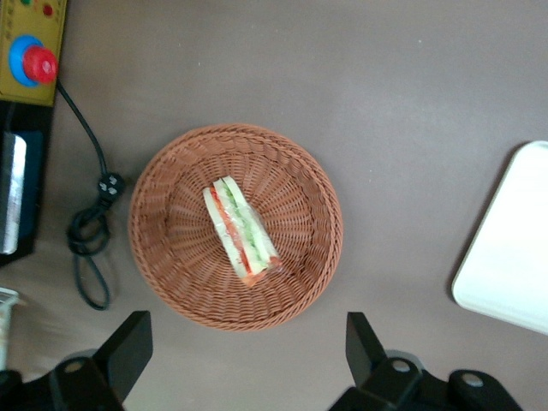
Q1. What is the depth value of the spot at pixel (241,272), in cm? No need to be exact.
A1. 39cm

Q2. From this vantage point, how far off is the spot at pixel (358,261), in cm? No need to be exact.
A2. 51cm

Q3. Tell me the distance between the camera and the spot at pixel (135,44). Answer in cm. No need to be exact.
A3. 46cm

Q4. I need to know if the spot at pixel (153,44) is closer than 30cm to the camera.
A4. no

Q5. What's the distance from my viewpoint to the spot at pixel (292,153), in cm? No need to be exact.
A5. 42cm

Q6. Taking depth into account, what's the distance between the spot at pixel (358,261) and the spot at pixel (232,122), in cm? No need to be exact.
A6. 28cm

Q7. What's the as-the-crow-flies distance from the spot at pixel (413,189) to the spot at pixel (292,153), in cm? No need to be exact.
A7. 20cm

Q8. The spot at pixel (241,272) is how far from the spot at pixel (135,44), in cm? No need to be exact.
A8. 35cm

